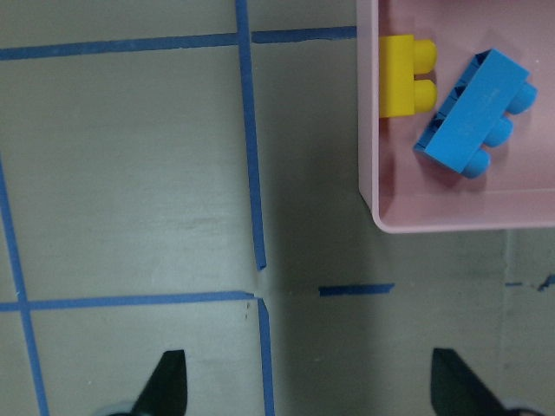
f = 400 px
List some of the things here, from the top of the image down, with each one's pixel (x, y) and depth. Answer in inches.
1. yellow toy block: [402, 57], 12.5 in
2. blue toy block: [472, 116], 12.8 in
3. pink plastic bin: [404, 191], 14.7 in

